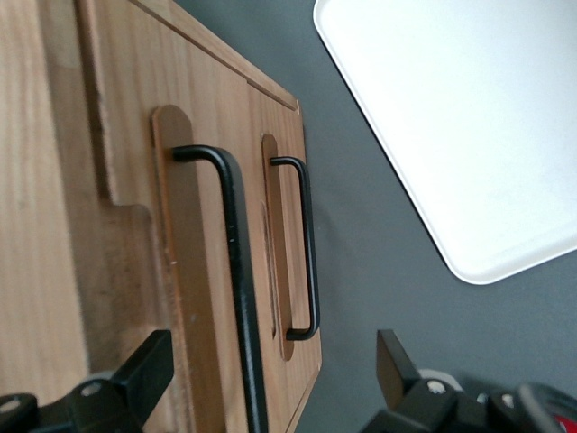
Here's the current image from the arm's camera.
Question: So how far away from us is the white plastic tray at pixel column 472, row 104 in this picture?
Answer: From the viewpoint of this photo, the white plastic tray at pixel column 472, row 104 is 37.6 centimeters away.

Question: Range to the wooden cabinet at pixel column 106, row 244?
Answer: The range from the camera to the wooden cabinet at pixel column 106, row 244 is 14.0 centimeters.

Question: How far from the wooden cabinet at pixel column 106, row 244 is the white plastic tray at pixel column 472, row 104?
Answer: The segment joining the white plastic tray at pixel column 472, row 104 and the wooden cabinet at pixel column 106, row 244 has a length of 38.4 centimeters.

